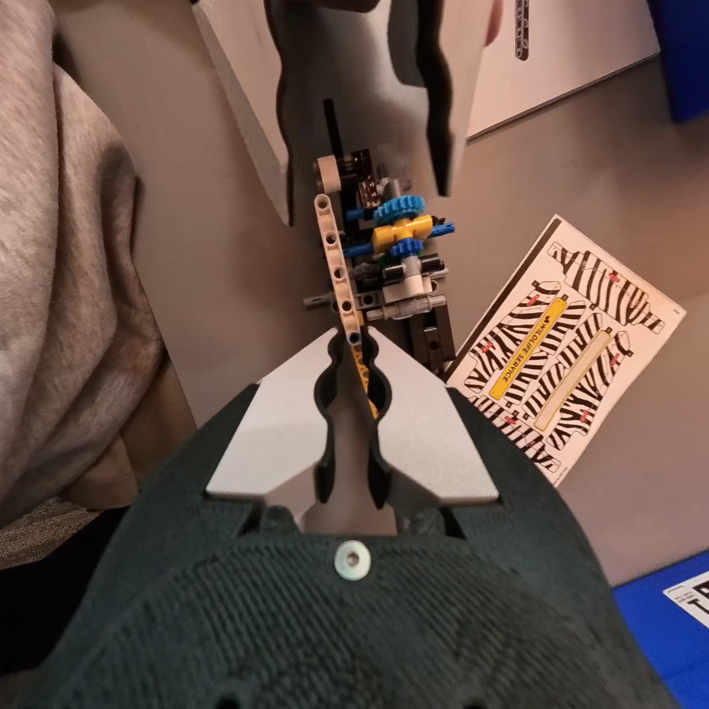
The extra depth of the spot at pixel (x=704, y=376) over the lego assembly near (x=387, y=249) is 58 millimeters.
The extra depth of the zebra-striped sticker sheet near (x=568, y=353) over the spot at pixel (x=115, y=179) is 29 millimeters.
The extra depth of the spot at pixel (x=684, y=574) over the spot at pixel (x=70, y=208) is 52 millimeters.
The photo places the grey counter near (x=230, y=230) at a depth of 177 millimeters.
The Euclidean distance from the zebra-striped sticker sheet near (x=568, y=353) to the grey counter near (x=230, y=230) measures 223 millimeters.
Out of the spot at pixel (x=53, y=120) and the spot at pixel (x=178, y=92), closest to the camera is the spot at pixel (x=53, y=120).
